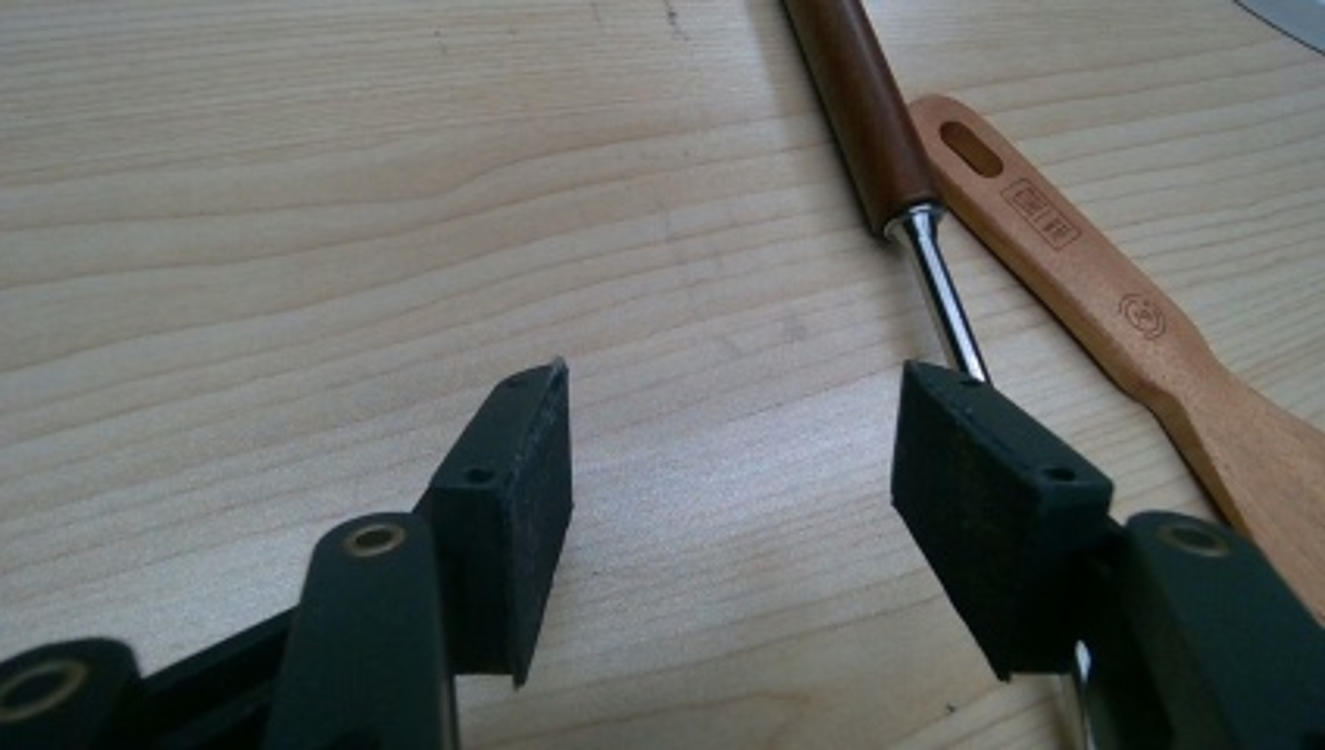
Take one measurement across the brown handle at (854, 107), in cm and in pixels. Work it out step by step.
True size ≈ 1.8 cm
Endpoints: (828, 118), (898, 91)
Apparent size = √((898 − 828)² + (118 − 91)²) = 75 px
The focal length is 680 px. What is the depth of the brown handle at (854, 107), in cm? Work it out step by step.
Depth = focal length × true size / apparent size = 680 × 1.8 / 75 = 16.3 cm
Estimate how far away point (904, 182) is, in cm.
15.6
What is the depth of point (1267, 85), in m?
0.218
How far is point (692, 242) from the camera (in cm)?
16.0
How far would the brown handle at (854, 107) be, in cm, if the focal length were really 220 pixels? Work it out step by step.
Depth = focal length × true size / apparent size = 220 × 1.8 / 75 = 5.3 cm
